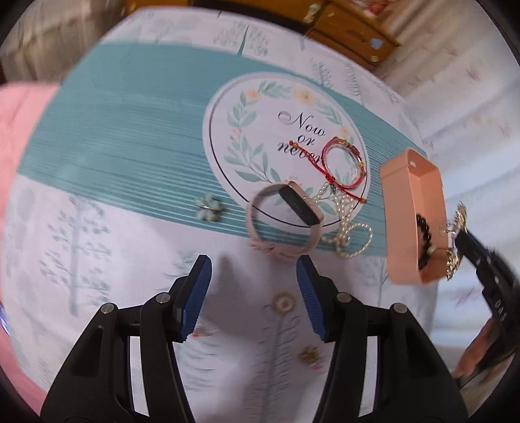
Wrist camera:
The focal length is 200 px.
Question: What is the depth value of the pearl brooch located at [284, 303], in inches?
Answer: 6.1 in

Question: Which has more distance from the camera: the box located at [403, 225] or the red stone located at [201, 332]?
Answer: the box

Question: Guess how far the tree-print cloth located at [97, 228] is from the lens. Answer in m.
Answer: 0.127 m

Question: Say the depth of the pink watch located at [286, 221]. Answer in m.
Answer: 0.175 m

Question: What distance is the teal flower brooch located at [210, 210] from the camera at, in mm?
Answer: 159 mm

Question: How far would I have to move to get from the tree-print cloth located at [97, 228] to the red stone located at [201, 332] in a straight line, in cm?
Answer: 12.1 cm

